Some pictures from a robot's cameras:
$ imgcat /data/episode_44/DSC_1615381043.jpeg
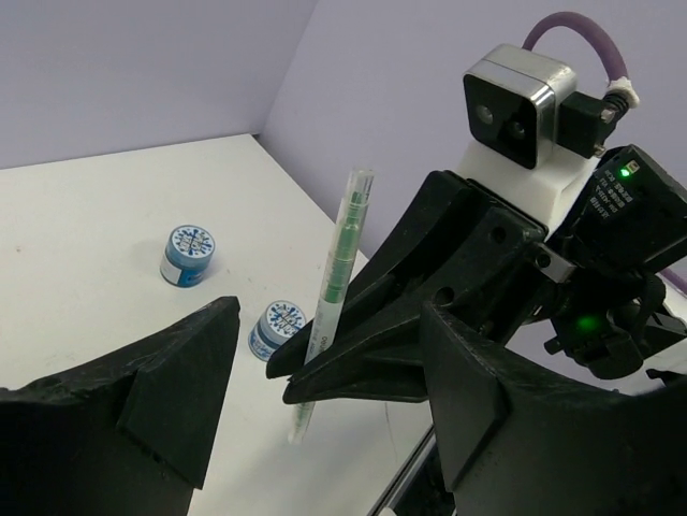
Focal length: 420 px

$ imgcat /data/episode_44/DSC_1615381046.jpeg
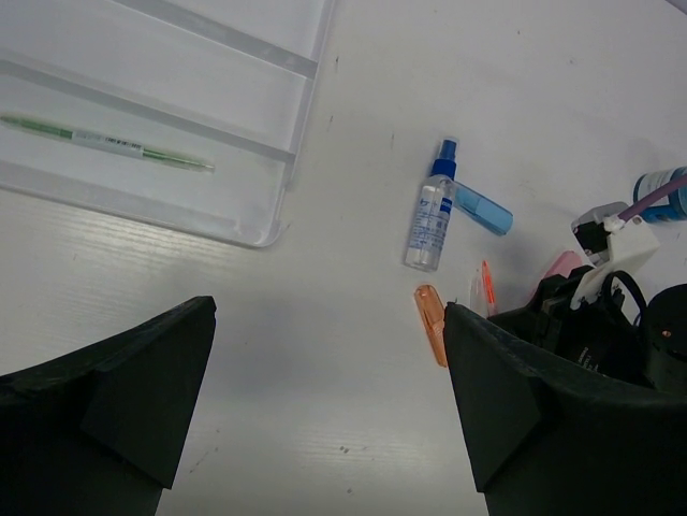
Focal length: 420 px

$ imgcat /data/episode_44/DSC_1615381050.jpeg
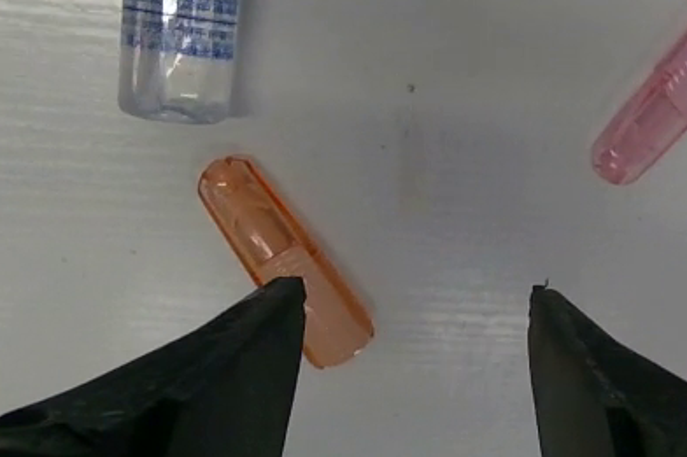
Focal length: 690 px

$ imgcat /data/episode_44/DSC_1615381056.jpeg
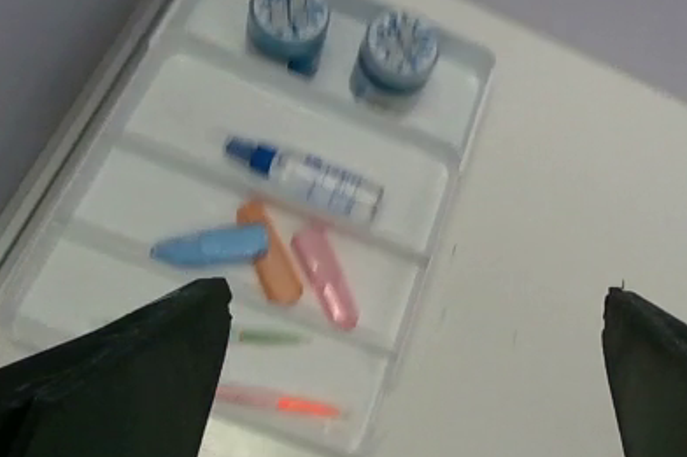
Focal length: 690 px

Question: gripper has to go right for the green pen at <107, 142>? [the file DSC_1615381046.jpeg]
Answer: no

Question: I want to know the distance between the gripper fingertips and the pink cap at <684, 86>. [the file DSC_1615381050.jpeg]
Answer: The separation between the fingertips and the pink cap at <684, 86> measures 15.9 centimeters.

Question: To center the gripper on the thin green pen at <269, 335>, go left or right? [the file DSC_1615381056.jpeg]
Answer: To center on the thin green pen at <269, 335>, the arm must translate left.

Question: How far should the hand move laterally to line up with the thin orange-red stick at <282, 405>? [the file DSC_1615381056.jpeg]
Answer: Seen from the wrist camera, the thin orange-red stick at <282, 405> is offset from the fingertips by 10.8 centimeters left.

